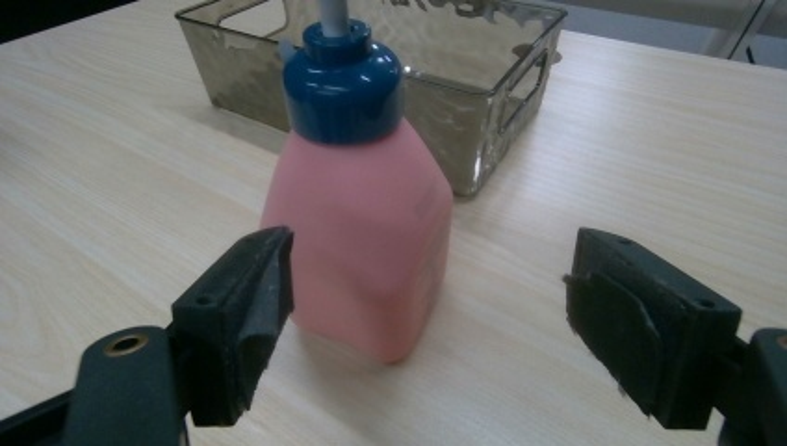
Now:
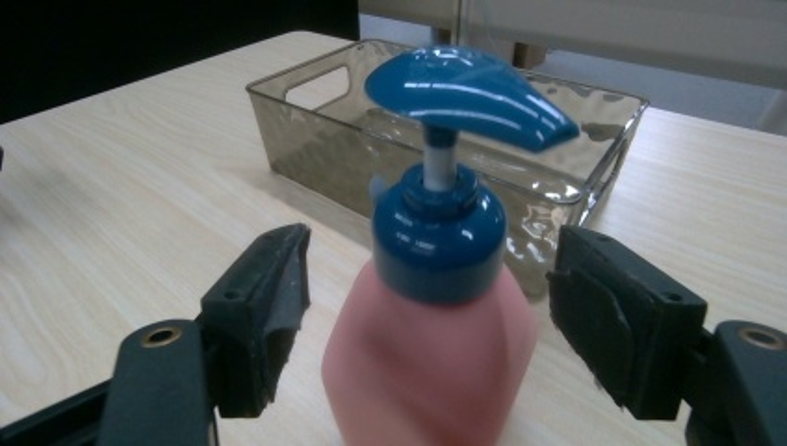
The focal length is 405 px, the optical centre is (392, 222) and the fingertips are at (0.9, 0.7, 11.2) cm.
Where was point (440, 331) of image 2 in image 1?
[351, 171]
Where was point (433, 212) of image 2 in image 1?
[332, 55]
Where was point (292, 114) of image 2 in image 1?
[226, 40]
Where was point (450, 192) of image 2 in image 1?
[344, 37]
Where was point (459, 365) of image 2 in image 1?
[372, 201]
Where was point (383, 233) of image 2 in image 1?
[293, 86]
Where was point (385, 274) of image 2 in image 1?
[298, 125]
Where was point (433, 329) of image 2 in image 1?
[345, 170]
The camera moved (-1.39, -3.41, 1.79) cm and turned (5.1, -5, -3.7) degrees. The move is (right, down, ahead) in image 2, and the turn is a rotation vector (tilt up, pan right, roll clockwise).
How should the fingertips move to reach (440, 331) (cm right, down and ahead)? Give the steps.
Same point in image 1: (351, 171)
Lens distortion: small
With the camera's turn undone = (351, 171) rotated by (-5.1, 5, 3.7) degrees = (389, 206)
Parallax in y = 206 - 331 = -125 px
Pixels from centre = 206 - 222 = -16 px
Depth = (focal length * move down - pixels from centre * move ahead) / parallax = (405 * (-3.41) - (-16) * 1.79) / (-125) = (-1381.05 - (-28.64)) / (-125) = -1352.41 / (-125) = 10.8 cm
Right of the camera = (x - centre x) * depth / focal length = (440 - 392) * 10.8 / 405 = 1.3 cm
Down from the camera = (y - centre y) * depth / focal length = (331 - 222) * 10.8 / 405 = 2.9 cm
From the fingertips = (right, down, depth) - fingertips = (1.3, 2.9, 10.8) - (0.9, 0.7, 11.2) = (0.4, 2.2, -0.4) cm
If I closed now, would that point be between the fingertips? no
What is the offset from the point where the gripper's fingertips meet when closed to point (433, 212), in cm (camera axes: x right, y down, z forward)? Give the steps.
Same point in image 1: (332, 55)
Lens distortion: small
With the camera's turn undone = (332, 55) rotated by (-5.1, 5, 3.7) degrees = (378, 95)
Parallax in y = 95 - 212 = -117 px
Pixels from centre = 95 - 222 = -127 px
Depth = (focal length * move down - pixels from centre * move ahead) / parallax = (405 * (-3.41) - (-127) * 1.79) / (-117) = (-1381.05 - (-227.33)) / (-117) = -1153.72 / (-117) = 9.9 cm
Right of the camera = (x - centre x) * depth / focal length = (433 - 392) * 9.9 / 405 = 1.0 cm
Down from the camera = (y - centre y) * depth / focal length = (212 - 222) * 9.9 / 405 = -0.2 cm
From the fingertips = (right, down, depth) - fingertips = (1.0, -0.2, 9.9) - (0.9, 0.7, 11.2) = (0.1, -0.9, -1.3) cm
If I closed now, would that point be between the fingertips? maybe
